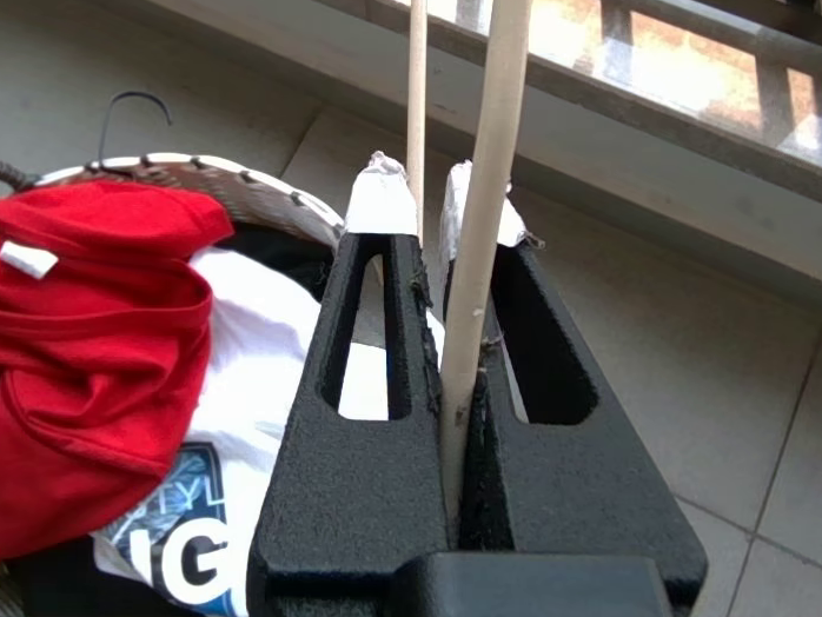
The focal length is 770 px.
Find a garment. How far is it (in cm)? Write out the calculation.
Location: (0, 385)
Edge pixels: (9, 198), (13, 554)
Size in the image = √((13 − 9)² + (554 − 198)²) = 356 px
True size ≈ 20.0 cm
Distance = focal length × true size / size in the image = 770 × 20.0 / 356 = 43.3 cm
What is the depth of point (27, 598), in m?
0.468
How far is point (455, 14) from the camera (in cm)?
61.3
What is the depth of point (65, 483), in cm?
42.0
